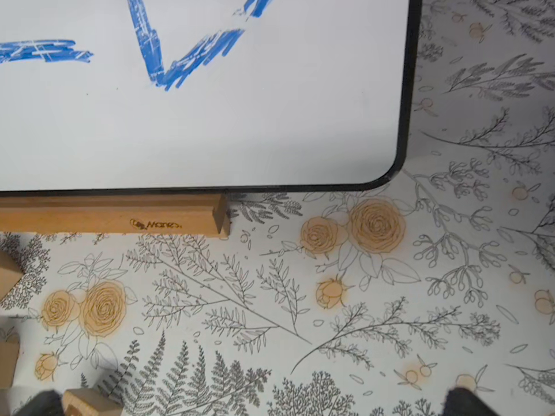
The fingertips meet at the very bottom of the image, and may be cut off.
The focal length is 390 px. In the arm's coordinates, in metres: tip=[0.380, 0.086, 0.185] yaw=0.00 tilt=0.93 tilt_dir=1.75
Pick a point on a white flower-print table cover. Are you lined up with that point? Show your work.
White flower-print table cover: at (279, 347)
Going straight down, the gripper lands at: (313, 399)
Offset right in the picture ≈ -0.021 m
Offset up in the picture ≈ 0.029 m
Picture right, in the arm's axes = (cos(yaw), sin(yaw)) = (cos(0.00), sin(0.00)) = (1.000, 0.000)
Picture up, in the arm's axes = (-sin(yaw), cos(yaw)) = (0.000, 1.000)
Move = offset right × picture right + offset up × picture up = -0.021 × (1.000, 0.000) + 0.029 × (0.000, 1.000) = (-0.021, 0.029) m
Target = tip + move = (0.380, 0.086) + (-0.021, 0.029) = (0.359, 0.115) m
Length of the move = √((-0.021)² + 0.029²) = 0.036 m
Lined up (within 0.02 m)? 0.036 ≥ 0.02, so no
